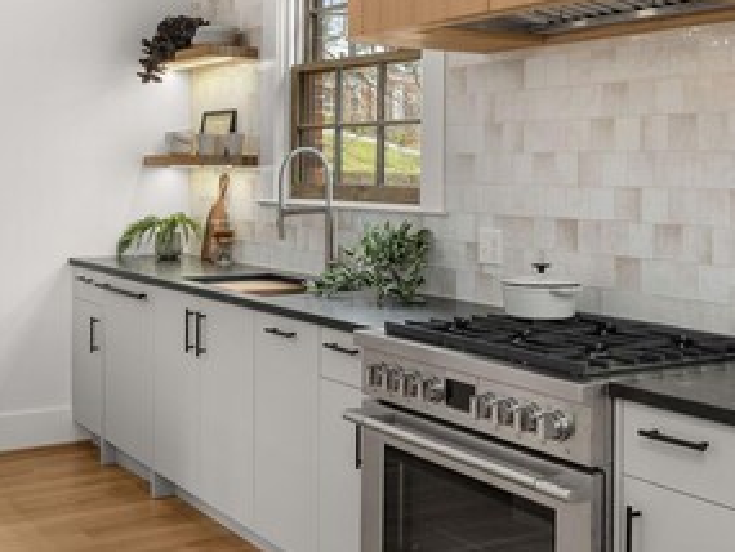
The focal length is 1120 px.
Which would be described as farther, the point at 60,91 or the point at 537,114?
the point at 60,91

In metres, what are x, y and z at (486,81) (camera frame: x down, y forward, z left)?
(-0.62, 3.57, -0.38)

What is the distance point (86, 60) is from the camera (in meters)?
5.43

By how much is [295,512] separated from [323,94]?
1.89 meters

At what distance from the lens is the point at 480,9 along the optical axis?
2.83m

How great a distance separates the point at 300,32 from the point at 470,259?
1628mm

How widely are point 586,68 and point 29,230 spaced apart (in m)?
3.11

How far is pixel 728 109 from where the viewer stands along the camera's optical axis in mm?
2743

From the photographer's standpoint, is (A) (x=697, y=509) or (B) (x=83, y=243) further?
(B) (x=83, y=243)

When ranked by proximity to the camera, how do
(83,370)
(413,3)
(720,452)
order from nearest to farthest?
(720,452) → (413,3) → (83,370)

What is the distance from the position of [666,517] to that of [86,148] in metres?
3.96

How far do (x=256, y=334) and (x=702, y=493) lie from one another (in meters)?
1.88

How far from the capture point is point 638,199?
3012 mm

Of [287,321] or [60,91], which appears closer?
[287,321]

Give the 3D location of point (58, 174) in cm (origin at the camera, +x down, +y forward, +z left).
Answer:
(-49, 537, 148)

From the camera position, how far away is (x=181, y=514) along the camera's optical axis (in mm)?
4342

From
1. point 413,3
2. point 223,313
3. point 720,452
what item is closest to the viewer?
point 720,452

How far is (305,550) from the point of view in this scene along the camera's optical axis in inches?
136

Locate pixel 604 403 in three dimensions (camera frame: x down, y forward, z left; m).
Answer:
(0.26, 2.26, -0.48)

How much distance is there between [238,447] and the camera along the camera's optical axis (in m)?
3.84

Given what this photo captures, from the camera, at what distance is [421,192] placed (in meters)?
3.85

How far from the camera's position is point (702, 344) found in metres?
2.62

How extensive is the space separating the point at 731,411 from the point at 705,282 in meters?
0.86
